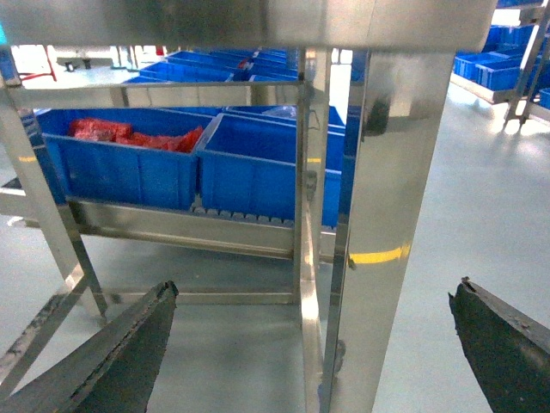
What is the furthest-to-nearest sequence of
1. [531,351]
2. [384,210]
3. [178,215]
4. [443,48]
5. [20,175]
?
1. [178,215]
2. [20,175]
3. [384,210]
4. [443,48]
5. [531,351]

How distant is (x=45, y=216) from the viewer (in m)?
0.781

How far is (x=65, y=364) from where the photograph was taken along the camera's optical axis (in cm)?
7.0

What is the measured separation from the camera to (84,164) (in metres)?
0.891

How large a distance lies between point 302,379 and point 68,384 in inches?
34.16

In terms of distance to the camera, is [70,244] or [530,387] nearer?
[530,387]

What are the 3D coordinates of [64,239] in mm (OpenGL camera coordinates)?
(-508, -60, -813)

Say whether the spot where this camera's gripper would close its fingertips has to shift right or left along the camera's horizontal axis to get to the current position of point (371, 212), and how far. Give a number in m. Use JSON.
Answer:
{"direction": "right", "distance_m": 0.040}

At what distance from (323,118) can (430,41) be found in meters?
0.592

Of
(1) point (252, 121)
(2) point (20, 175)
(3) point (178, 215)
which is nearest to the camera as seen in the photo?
(2) point (20, 175)

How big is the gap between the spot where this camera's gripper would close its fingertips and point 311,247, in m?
0.723

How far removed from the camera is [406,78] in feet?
0.509

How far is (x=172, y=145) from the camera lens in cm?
105.0

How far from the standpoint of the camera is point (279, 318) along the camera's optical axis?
3.300ft

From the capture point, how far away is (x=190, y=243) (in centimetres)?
95.4

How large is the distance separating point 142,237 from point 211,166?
0.286m

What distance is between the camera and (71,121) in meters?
1.072

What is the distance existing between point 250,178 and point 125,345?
33.18 inches

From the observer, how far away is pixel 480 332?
0.282 feet

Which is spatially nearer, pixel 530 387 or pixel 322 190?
pixel 530 387

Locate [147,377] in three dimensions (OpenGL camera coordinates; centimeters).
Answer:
(-3.4, -4.2, -8.8)

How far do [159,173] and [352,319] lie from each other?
0.781m

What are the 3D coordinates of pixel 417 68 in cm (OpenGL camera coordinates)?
(6.2, 6.6, -15.4)

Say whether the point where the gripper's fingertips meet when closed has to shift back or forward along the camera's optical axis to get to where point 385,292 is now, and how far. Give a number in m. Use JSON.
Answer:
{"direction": "forward", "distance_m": 0.115}

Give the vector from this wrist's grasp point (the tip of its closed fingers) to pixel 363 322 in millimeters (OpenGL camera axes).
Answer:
(46, -49, -127)

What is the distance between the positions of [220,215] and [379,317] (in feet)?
2.429

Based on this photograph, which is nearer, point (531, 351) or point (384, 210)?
point (531, 351)
